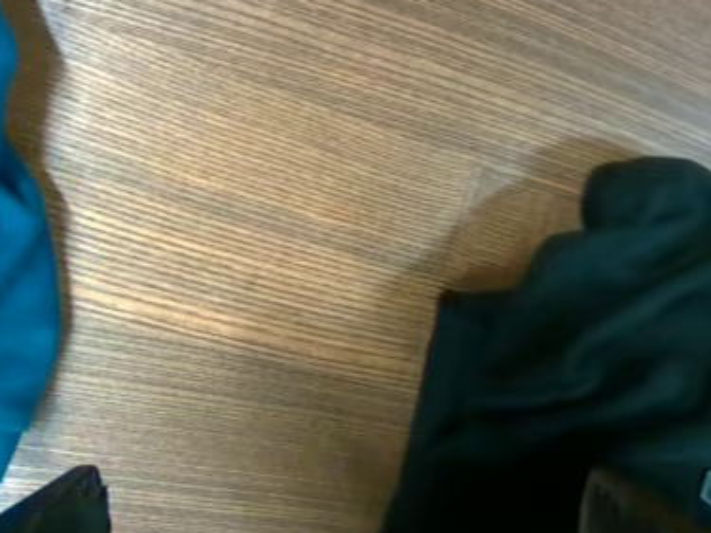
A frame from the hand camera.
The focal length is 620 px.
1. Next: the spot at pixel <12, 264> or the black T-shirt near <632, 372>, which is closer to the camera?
the spot at pixel <12, 264>
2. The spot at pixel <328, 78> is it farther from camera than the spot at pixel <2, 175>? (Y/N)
Y
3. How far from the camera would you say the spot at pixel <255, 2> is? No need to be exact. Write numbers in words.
nine inches
